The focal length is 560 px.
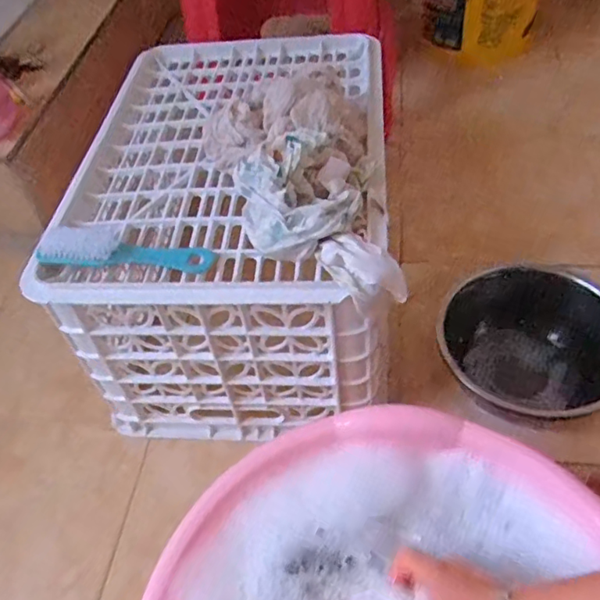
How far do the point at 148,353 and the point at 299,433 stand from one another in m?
0.18

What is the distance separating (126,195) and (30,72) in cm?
64.8

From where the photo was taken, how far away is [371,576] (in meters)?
0.46

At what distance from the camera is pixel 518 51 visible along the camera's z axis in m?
1.34

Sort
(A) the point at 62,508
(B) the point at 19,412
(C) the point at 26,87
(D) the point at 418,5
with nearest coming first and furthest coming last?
(A) the point at 62,508 → (B) the point at 19,412 → (C) the point at 26,87 → (D) the point at 418,5

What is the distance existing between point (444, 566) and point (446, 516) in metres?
0.07

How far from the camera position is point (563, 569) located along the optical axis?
442 millimetres

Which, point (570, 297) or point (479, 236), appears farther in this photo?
point (479, 236)

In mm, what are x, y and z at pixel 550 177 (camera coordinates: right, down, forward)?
(447, -218, 999)

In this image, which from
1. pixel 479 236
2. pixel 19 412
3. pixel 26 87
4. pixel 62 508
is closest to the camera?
pixel 62 508

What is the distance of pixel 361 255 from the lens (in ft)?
1.55

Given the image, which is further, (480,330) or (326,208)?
(480,330)

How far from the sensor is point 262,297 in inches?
18.92

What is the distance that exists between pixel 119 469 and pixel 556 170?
0.86 meters

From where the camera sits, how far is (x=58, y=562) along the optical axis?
0.62 meters

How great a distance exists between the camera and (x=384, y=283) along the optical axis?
0.46 metres

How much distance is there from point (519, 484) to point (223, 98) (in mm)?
553

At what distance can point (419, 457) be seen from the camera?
1.624 ft

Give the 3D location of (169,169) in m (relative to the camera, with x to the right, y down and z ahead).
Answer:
(-0.144, -0.145, 0.621)

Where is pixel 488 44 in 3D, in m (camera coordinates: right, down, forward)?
(0.433, -0.585, 1.283)

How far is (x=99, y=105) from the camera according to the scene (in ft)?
3.59

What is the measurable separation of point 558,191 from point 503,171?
10.2cm
